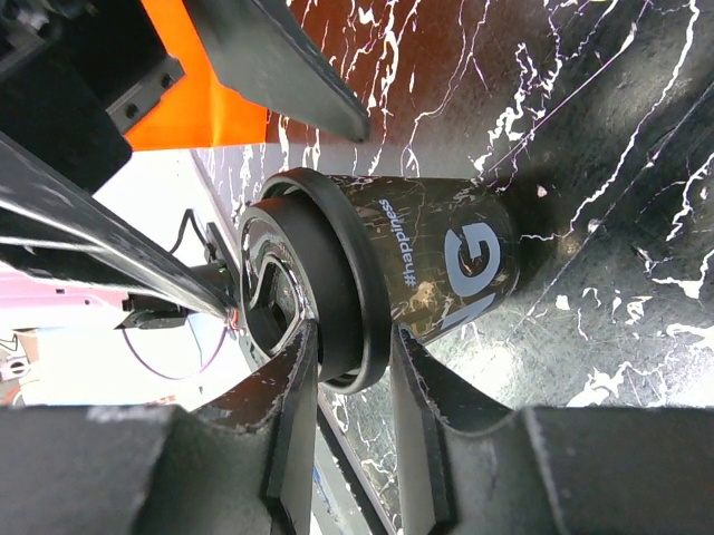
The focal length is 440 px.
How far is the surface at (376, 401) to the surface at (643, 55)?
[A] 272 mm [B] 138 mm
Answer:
A
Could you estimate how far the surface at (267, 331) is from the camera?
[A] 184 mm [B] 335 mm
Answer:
A
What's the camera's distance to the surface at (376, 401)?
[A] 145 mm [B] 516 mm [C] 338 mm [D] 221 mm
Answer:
C
